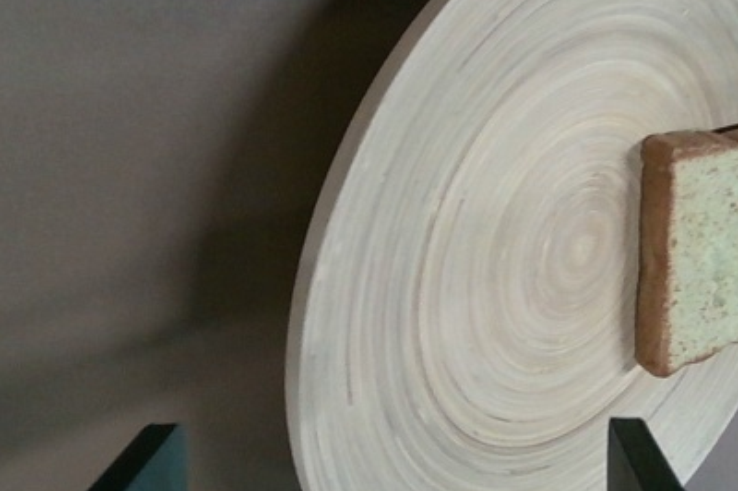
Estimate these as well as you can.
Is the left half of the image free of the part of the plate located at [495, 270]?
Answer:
yes
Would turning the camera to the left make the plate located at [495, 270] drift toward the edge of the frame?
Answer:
yes
